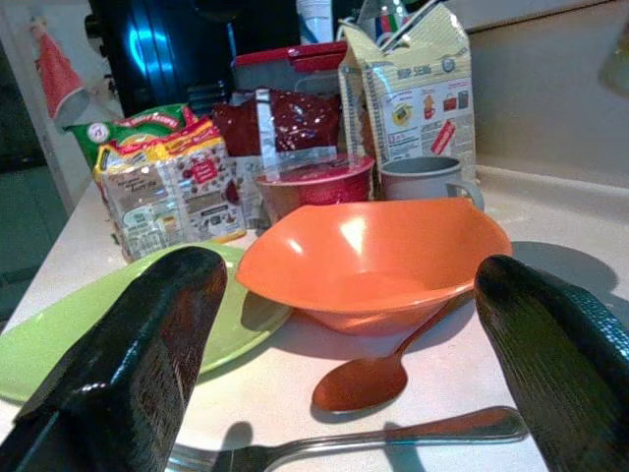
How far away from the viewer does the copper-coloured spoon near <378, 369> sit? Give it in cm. Roughly 23.9 cm.
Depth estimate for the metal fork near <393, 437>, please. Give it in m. The camera is 0.197 m from the metal fork near <393, 437>.
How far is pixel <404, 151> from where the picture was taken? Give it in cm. Looks like 44.3 cm.
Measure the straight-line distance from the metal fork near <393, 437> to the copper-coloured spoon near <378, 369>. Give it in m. About 0.046 m apart.
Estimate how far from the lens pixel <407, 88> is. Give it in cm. Depth: 42.7 cm.
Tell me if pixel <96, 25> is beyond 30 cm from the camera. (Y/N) Y
